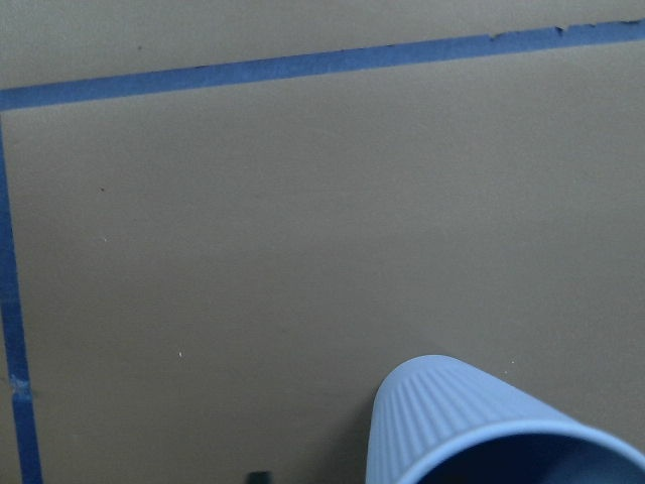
Question: Camera-to-surface at column 80, row 371 range?
(1) 21.9 cm
(2) 14.0 cm
Answer: 1

Question: What's the distance between the surface at column 571, row 341 and the surface at column 542, row 23?
(1) 14.6 cm
(2) 8.4 cm
(3) 2.7 cm
(4) 4.8 cm
Answer: 1

Question: What is the Euclidean distance between the surface at column 75, row 144 and the surface at column 101, row 263?
(1) 5.7 cm
(2) 44.1 cm
(3) 11.2 cm
(4) 22.3 cm
Answer: 1

Question: how far is it the surface at column 80, row 371 to the surface at column 26, row 388
(Unit: cm)
Answer: 2.7 cm

Question: Work out how far the surface at column 626, row 49 is from the camera's viewpoint.
(1) 40.5 cm
(2) 11.2 cm
(3) 77.1 cm
(4) 21.3 cm
Answer: 4

